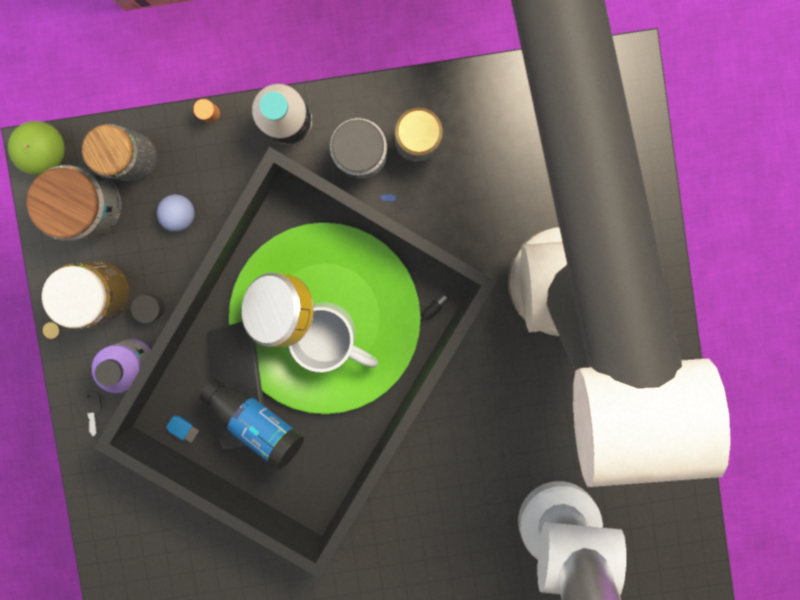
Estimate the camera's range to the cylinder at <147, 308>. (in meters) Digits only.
1.37

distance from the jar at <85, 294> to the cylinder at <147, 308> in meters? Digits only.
0.10

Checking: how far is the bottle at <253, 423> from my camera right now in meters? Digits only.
1.29

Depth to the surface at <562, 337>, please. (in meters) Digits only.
1.15

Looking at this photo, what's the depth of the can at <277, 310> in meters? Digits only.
1.28

